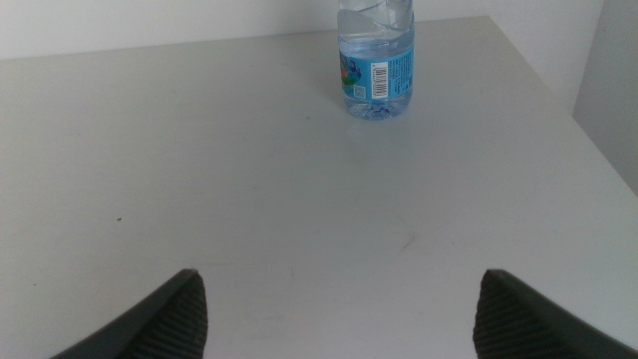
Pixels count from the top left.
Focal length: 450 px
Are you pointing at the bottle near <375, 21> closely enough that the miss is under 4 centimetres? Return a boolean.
False
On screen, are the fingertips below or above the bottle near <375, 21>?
Below.
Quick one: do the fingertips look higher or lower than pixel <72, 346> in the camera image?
Higher.
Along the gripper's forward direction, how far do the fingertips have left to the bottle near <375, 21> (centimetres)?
About 28 centimetres.
